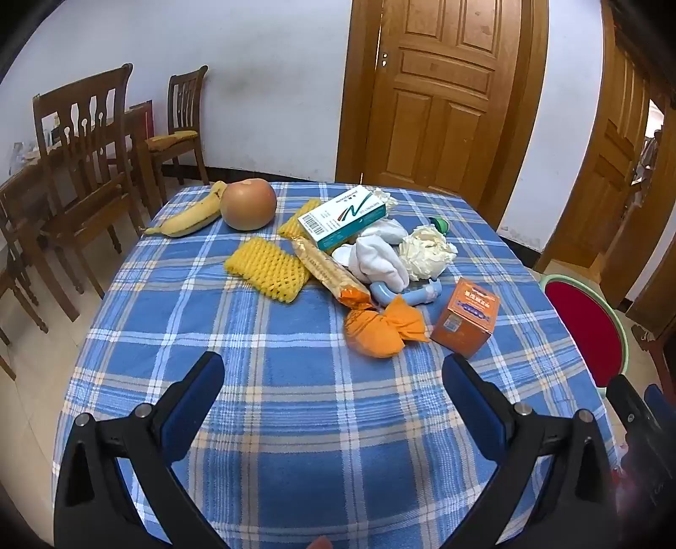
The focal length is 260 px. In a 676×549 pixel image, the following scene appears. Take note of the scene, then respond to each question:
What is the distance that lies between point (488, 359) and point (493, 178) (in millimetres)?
1375

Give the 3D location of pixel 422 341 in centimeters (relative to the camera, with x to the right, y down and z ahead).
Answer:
(7.1, 5.0, 19.9)

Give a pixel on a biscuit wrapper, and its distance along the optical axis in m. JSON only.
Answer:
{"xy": [330, 270], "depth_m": 0.223}

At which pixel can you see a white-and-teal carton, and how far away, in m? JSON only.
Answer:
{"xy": [342, 218], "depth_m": 0.273}

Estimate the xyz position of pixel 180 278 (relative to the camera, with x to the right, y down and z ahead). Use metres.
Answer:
(-0.167, -0.001, 0.245)

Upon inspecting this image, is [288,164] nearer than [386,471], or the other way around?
[386,471]

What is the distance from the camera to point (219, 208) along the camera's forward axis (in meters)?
0.318

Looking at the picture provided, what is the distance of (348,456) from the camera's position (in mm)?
142

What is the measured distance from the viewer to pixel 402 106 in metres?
1.221

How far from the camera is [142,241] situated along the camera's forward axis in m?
0.285

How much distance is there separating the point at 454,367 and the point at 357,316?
116 mm

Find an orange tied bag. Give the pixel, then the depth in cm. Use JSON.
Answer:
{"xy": [380, 334], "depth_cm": 18.8}

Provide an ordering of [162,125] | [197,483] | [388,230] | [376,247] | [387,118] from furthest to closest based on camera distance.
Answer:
[162,125] > [387,118] > [388,230] > [376,247] > [197,483]

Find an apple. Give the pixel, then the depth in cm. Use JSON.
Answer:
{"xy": [249, 203], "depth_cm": 28.0}

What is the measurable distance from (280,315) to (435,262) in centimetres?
15.8

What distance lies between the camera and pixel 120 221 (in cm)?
130.8

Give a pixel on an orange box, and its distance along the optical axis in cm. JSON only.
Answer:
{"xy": [465, 317], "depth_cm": 18.4}

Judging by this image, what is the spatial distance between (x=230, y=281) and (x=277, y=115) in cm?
142.2

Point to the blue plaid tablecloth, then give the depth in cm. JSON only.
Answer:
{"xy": [262, 380], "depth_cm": 17.9}

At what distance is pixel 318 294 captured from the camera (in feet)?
0.810

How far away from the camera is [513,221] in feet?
3.844

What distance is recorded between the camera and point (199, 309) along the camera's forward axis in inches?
8.61

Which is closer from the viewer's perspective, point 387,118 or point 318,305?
point 318,305
